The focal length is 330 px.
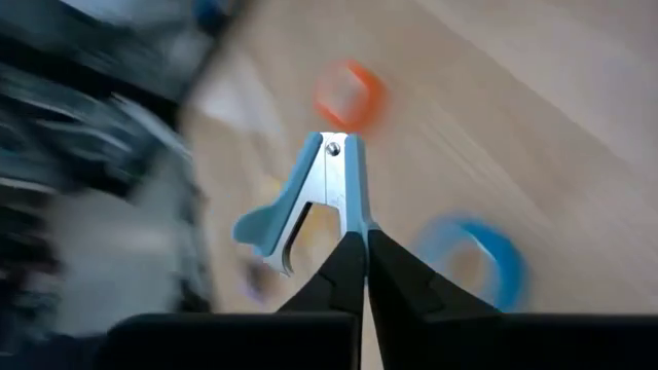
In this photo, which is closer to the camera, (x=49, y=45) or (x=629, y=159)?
(x=629, y=159)

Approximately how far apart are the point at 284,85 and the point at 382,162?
0.208m

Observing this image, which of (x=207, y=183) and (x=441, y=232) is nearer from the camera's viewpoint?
(x=441, y=232)

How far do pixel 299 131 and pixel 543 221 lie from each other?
26.5 centimetres

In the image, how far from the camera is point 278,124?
425 millimetres

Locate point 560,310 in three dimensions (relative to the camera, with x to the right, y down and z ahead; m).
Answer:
(0.128, 0.069, 0.183)

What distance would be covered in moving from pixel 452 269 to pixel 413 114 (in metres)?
0.134

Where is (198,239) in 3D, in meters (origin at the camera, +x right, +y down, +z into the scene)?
(-0.202, 0.082, 0.511)

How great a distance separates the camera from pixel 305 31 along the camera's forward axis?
0.425 meters

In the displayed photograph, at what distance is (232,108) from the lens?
52.5 cm

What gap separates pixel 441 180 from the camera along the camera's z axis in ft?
0.823

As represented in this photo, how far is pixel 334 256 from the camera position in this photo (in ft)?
0.275

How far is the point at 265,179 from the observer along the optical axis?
0.417 meters

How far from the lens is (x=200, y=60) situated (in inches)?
24.71

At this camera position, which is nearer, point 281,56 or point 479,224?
point 479,224

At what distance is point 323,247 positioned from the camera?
1.056ft

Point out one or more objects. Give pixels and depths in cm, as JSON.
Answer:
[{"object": "pale blue stapler remover", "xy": [313, 195], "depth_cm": 11.9}]

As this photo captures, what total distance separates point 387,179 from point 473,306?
23.0cm
